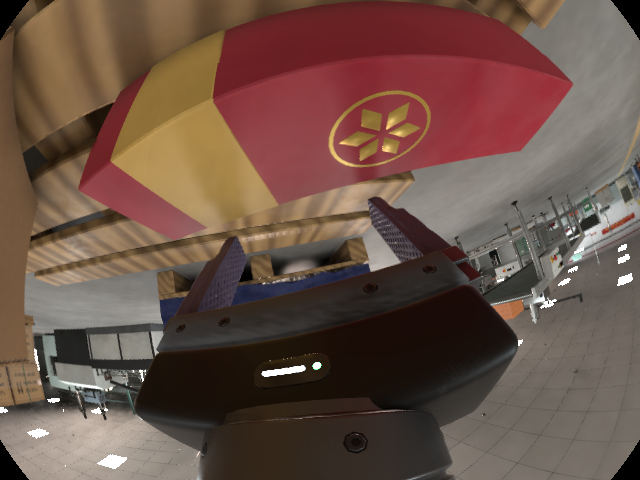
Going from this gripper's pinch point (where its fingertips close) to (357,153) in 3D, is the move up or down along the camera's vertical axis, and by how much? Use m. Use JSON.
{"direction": "up", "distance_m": 0.041}

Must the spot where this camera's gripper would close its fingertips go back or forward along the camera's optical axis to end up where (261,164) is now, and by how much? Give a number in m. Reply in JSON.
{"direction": "back", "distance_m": 0.073}

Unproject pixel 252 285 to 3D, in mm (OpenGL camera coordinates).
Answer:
(-283, -191, -912)

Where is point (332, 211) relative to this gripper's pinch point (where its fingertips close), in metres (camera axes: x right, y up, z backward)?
(0.036, 0.046, -0.243)

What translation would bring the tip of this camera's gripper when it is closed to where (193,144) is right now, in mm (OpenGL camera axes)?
(-43, 34, 102)

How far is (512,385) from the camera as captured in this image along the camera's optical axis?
9.147ft

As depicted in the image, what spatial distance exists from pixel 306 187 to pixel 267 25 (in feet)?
0.358

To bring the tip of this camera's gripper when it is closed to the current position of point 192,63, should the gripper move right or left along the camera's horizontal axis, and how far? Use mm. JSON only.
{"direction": "left", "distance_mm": 55}

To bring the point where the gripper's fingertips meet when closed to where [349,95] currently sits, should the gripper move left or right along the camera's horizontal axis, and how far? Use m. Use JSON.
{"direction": "right", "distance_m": 0.025}

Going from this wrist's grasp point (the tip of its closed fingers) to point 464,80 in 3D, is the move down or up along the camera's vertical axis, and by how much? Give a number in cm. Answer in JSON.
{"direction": "up", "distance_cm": 7.0}

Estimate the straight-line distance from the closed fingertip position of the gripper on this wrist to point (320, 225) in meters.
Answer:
0.298

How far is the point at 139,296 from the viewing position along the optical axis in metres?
1.171

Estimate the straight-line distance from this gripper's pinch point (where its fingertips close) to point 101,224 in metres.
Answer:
0.334

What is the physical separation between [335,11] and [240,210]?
0.481 feet

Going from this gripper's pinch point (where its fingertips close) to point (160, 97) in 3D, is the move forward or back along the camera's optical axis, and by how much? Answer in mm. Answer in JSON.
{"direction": "back", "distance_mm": 110}

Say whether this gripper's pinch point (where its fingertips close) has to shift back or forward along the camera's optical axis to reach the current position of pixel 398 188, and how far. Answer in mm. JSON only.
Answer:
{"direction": "forward", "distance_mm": 214}

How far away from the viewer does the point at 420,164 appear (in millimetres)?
149

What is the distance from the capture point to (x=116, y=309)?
1431 millimetres

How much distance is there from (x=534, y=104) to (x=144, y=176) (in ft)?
0.813

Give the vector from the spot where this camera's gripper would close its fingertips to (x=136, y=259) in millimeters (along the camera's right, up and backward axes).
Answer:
(-387, -51, -196)
